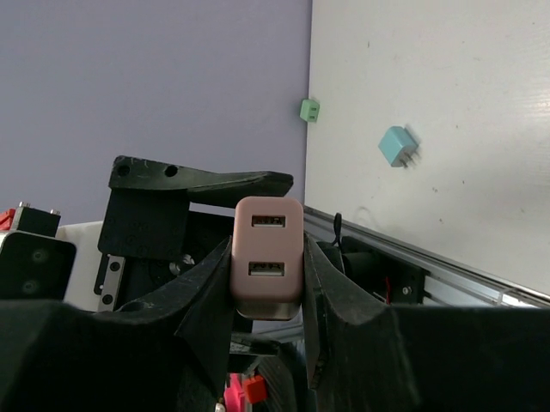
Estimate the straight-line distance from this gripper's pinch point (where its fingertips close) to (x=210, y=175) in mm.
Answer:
56

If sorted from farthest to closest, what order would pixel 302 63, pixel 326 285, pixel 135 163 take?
pixel 302 63 → pixel 135 163 → pixel 326 285

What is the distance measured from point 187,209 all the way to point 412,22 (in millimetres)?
438

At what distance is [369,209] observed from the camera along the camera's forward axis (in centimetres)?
57.7

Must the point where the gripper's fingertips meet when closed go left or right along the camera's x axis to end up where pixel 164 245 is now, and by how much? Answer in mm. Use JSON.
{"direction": "left", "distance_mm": 67}

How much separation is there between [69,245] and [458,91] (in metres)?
0.430

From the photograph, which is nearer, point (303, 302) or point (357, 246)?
point (303, 302)

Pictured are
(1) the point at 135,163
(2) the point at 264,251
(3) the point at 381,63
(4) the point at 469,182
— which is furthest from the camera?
(3) the point at 381,63

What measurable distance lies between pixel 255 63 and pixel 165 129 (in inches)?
9.44

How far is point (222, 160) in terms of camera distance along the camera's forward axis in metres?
0.734

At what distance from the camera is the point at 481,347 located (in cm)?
3.1

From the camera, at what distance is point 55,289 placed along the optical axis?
0.203m

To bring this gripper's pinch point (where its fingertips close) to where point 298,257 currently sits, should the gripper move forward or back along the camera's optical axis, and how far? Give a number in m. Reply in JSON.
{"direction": "back", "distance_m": 0.028}

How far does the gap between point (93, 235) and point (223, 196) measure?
10.4 cm

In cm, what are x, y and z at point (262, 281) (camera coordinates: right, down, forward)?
(-0.7, 2.7, 11.8)

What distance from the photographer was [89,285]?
21.5 cm

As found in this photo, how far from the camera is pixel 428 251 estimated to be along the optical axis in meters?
0.456

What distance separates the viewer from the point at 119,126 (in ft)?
2.131

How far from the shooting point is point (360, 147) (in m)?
0.596

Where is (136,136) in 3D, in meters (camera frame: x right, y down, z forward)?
(-0.288, -0.133, 0.663)

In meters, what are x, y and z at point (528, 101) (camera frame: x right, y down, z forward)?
(0.244, -0.101, 0.330)

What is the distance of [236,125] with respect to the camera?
73.3 cm

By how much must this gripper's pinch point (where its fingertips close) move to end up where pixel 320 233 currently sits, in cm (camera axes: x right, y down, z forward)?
(9.1, 4.7, 58.8)

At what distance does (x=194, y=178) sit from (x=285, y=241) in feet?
0.280

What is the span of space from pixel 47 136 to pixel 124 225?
1.771 ft

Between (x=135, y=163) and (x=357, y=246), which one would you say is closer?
(x=135, y=163)

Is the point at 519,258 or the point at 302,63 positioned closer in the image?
the point at 519,258
